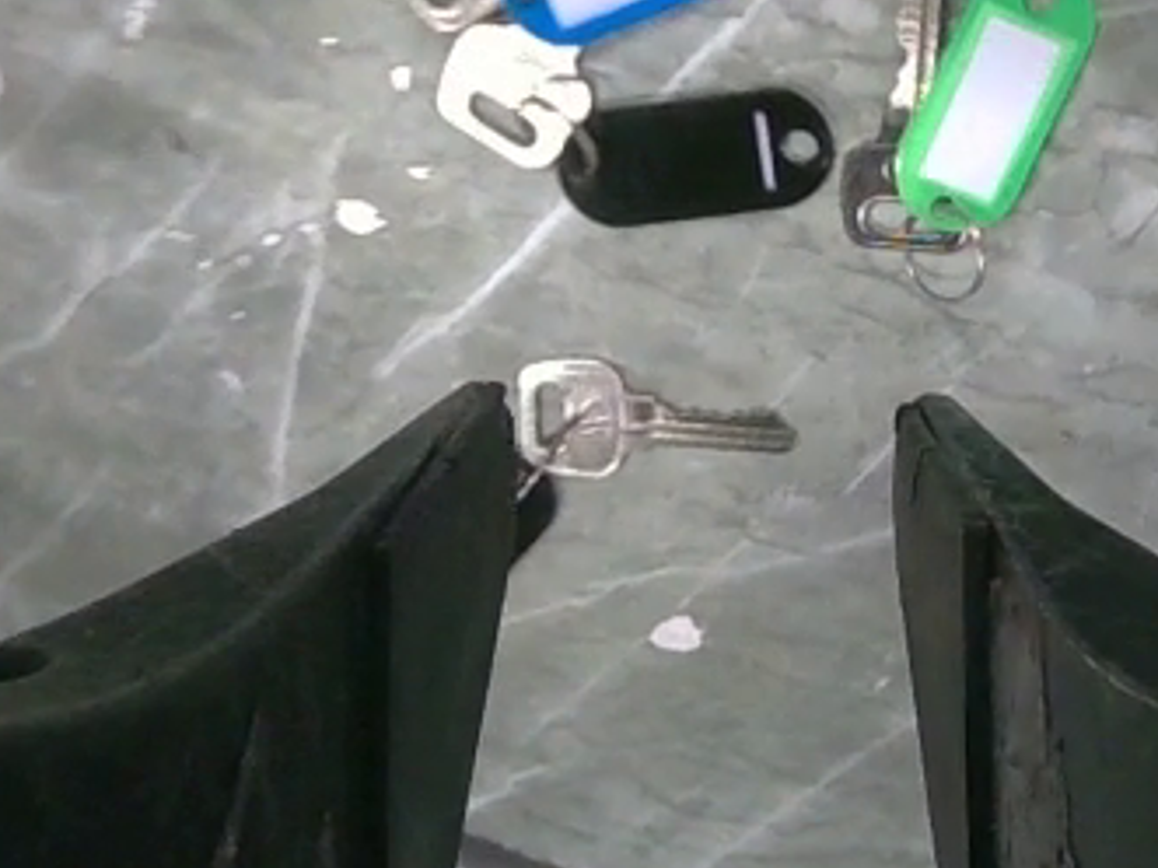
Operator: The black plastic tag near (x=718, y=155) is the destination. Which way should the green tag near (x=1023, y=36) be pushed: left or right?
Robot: left
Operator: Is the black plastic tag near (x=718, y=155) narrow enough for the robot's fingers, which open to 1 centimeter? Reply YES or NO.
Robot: NO
